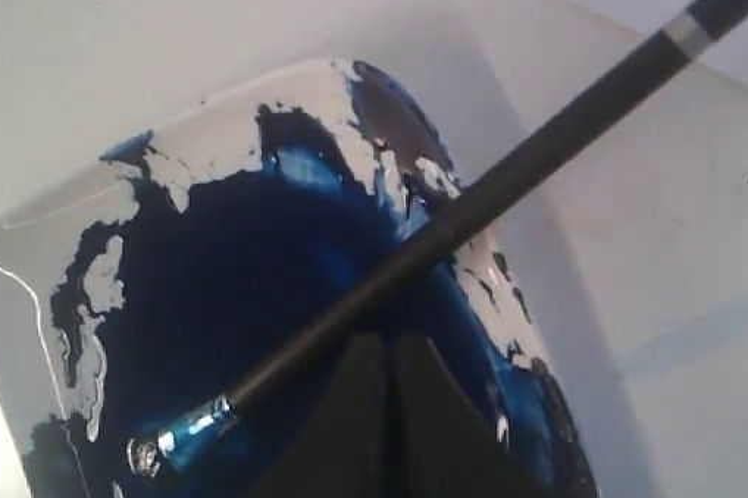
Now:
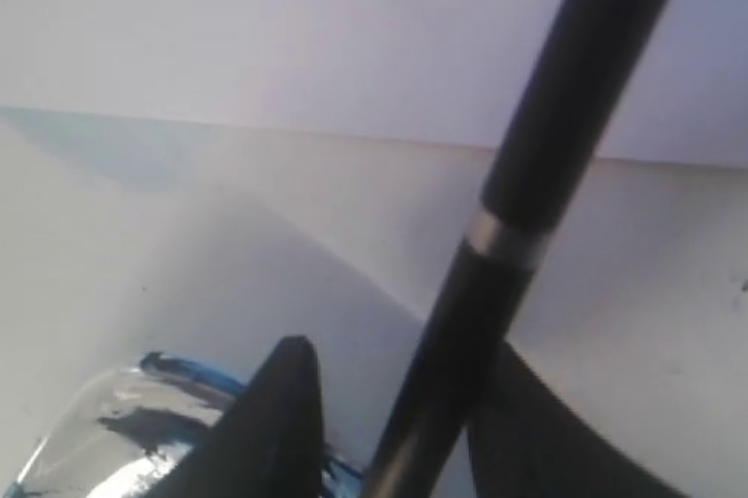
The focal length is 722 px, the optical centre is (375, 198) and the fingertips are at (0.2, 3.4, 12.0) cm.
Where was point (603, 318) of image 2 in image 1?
[649, 173]
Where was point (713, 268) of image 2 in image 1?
[736, 163]
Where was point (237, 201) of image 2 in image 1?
[441, 7]
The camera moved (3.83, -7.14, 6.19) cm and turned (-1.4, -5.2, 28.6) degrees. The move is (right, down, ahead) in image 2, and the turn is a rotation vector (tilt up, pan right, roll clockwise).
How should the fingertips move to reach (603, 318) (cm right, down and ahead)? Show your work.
In image 1: (649, 173)
Lens distortion: small
Without the rotation = (649, 173) rotated by (1.4, 5.2, -28.6) degrees = (673, 5)
Disparity in y = 5 - 318 = -313 px
Pixels from centre = 5 - 198 = -193 px
Depth = (focal length * move down - pixels from centre * move ahead) / disparity = (722 * (-7.14) - (-193) * 6.19) / (-313) = (-5155.08 - (-1194.67)) / (-313) = -3960.41 / (-313) = 12.7 cm
Right of the camera = (x - centre x) * depth / focal length = (603 - 375) * 12.7 / 722 = 4.0 cm
Down from the camera = (y - centre y) * depth / focal length = (318 - 198) * 12.7 / 722 = 2.1 cm
From the fingertips = (right, down, depth) - fingertips = (4.0, 2.1, 12.7) - (0.2, 3.4, 12.0) = (3.8, -1.3, 0.7) cm
Would closing now pinch that exact spot? maybe
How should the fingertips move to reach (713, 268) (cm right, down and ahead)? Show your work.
In image 1: (736, 163)
Lens distortion: small
Without the rotation = (736, 163) rotated by (1.4, 5.2, -28.6) degrees = (751, -50)
Disparity in y = -50 - 268 = -318 px
Pixels from centre = -50 - 198 = -248 px
Depth = (focal length * move down - pixels from centre * move ahead) / disparity = (722 * (-7.14) - (-248) * 6.19) / (-318) = (-5155.08 - (-1535.12)) / (-318) = -3619.96 / (-318) = 11.4 cm
Right of the camera = (x - centre x) * depth / focal length = (713 - 375) * 11.4 / 722 = 5.3 cm
Down from the camera = (y - centre y) * depth / focal length = (268 - 198) * 11.4 / 722 = 1.1 cm
From the fingertips = (right, down, depth) - fingertips = (5.3, 1.1, 11.4) - (0.2, 3.4, 12.0) = (5.1, -2.3, -0.6) cm
Would closing now pinch that exact spot? no
